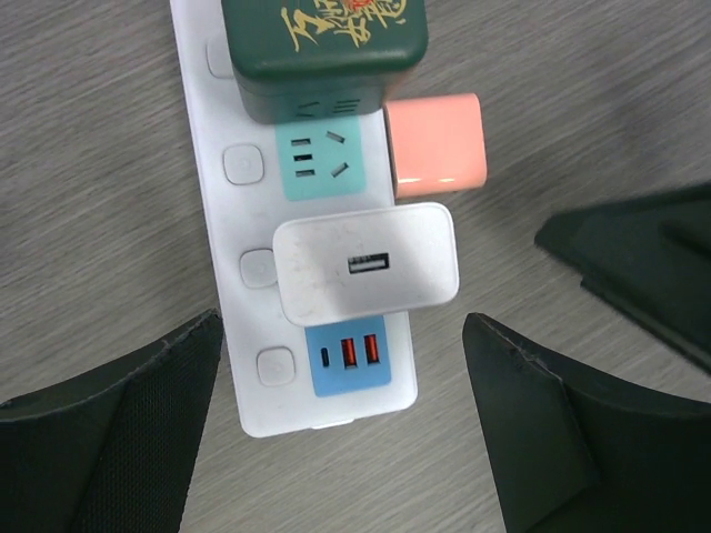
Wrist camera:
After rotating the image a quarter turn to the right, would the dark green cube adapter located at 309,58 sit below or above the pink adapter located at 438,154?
above
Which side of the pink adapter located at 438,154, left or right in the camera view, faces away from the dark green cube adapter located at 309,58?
right
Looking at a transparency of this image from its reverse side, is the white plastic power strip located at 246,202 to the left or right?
right
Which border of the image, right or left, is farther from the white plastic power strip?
right
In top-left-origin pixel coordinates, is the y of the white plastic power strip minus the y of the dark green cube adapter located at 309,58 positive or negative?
positive
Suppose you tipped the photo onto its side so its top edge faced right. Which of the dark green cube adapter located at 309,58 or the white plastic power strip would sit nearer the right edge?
the dark green cube adapter
